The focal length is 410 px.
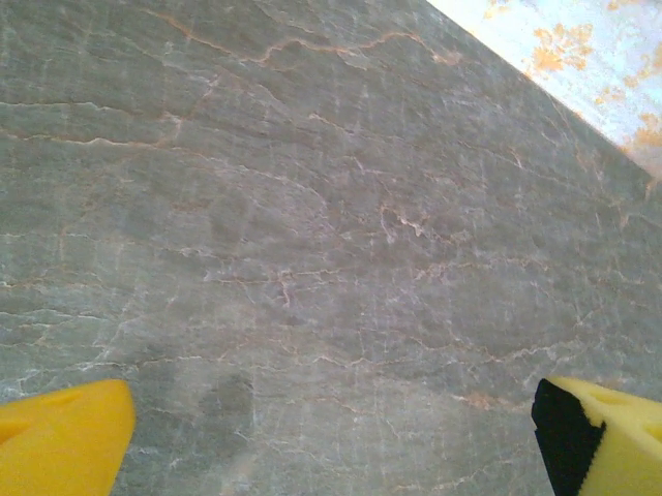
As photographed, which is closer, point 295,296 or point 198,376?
point 198,376

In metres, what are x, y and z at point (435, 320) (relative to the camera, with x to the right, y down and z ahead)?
(0.075, 0.049, 0.278)

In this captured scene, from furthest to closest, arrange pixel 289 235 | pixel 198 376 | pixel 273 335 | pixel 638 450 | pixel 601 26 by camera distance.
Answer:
pixel 601 26, pixel 289 235, pixel 273 335, pixel 198 376, pixel 638 450

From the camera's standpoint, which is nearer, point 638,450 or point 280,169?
point 638,450

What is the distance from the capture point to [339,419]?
0.769 ft

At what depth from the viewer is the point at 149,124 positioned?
0.24 meters

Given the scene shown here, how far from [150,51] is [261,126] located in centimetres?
8.0

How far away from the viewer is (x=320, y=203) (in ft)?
0.88

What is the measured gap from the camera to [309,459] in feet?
0.73

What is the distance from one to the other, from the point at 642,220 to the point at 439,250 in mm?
268

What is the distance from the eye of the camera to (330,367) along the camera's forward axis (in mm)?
240

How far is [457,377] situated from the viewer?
0.897 feet

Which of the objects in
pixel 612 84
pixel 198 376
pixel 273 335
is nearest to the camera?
pixel 198 376

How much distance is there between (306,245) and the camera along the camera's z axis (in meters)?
0.26

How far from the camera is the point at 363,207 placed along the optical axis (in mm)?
280

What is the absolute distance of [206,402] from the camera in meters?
0.21

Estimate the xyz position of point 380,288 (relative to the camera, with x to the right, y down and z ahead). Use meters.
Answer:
(0.036, 0.026, 0.268)

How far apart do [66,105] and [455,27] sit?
12.93 inches

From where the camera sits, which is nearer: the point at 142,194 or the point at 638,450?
the point at 638,450

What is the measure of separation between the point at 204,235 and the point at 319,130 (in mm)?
110

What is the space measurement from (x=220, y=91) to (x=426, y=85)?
17.3cm

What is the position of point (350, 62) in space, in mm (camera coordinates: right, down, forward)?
(18, -143, 310)

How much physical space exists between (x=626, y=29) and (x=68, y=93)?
42.1cm
